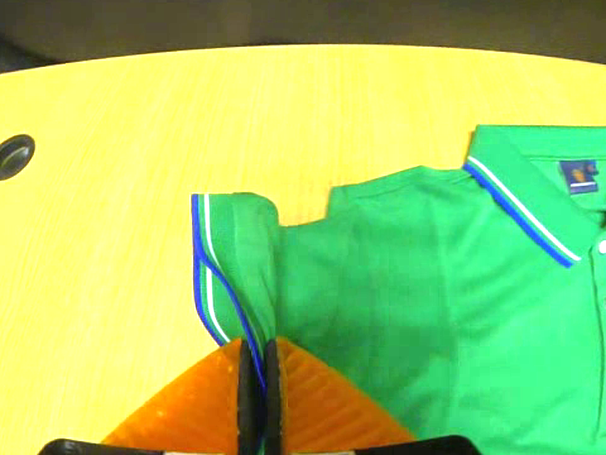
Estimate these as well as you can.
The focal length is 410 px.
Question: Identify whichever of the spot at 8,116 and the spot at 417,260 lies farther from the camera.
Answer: The spot at 8,116 is further away.

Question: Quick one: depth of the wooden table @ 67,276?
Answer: The camera is 21.7 centimetres from the wooden table @ 67,276.

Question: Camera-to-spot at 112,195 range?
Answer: Roughly 24.7 centimetres from the viewpoint.

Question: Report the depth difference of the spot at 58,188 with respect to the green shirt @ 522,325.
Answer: Estimated 6.2 centimetres.

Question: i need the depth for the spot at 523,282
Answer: Depth: 20.5 centimetres.

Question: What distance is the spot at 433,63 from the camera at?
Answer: Close to 30.3 centimetres.

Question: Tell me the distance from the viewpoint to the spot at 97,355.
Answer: That's 19.2 centimetres.

